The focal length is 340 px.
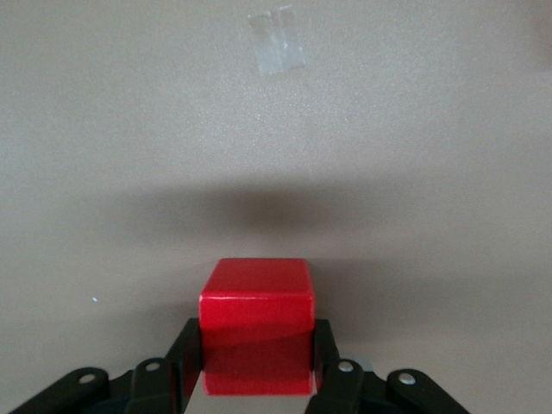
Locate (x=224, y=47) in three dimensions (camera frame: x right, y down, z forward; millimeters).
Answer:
(-26, -78, 159)

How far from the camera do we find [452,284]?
0.590 feet

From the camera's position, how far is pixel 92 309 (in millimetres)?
182

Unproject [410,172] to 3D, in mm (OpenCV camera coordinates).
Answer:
(67, -19, 169)

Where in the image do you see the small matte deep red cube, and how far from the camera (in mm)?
(256, 323), 141 mm

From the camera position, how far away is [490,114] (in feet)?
0.54

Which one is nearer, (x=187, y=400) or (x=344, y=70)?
(x=187, y=400)

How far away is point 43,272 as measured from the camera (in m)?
0.18

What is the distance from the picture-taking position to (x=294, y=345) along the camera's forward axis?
143 mm

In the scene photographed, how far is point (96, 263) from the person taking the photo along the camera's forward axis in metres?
0.18

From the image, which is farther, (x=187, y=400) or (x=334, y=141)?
(x=334, y=141)

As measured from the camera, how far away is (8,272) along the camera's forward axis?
178 mm

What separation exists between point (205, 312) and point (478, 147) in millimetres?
153

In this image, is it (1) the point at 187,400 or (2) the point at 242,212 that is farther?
(2) the point at 242,212

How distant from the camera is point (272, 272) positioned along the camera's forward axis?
159mm

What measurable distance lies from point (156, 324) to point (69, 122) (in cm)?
11.5

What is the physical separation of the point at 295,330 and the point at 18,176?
158 mm

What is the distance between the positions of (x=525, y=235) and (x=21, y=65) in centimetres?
26.8
